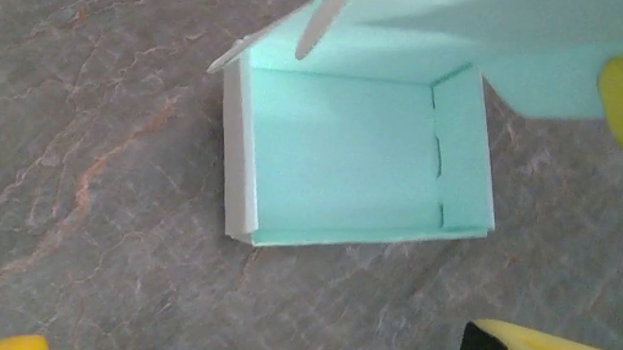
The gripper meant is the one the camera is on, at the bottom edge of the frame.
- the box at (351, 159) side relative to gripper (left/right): right
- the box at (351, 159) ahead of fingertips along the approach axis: 21 centimeters
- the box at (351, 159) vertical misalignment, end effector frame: down by 6 centimeters
